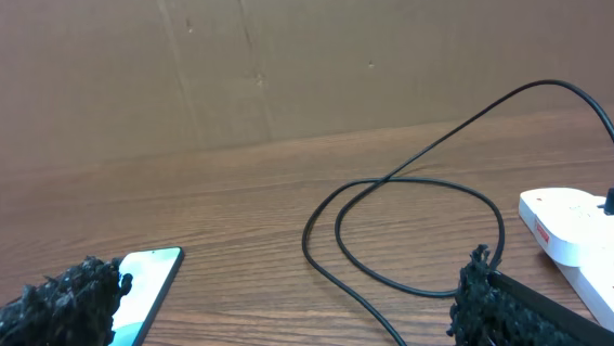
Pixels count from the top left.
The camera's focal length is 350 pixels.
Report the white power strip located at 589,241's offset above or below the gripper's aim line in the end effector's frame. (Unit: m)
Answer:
Shift 0.095 metres down.
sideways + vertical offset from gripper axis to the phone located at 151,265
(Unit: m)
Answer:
It's 0.161 metres to the left and 0.213 metres down.
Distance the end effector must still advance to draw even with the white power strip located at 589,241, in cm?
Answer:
Something like 13.2 centimetres.
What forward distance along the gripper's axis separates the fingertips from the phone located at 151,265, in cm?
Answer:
Roughly 23.3 centimetres ahead of the tips.
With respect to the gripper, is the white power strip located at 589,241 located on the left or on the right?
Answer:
Pretty sure it's right.
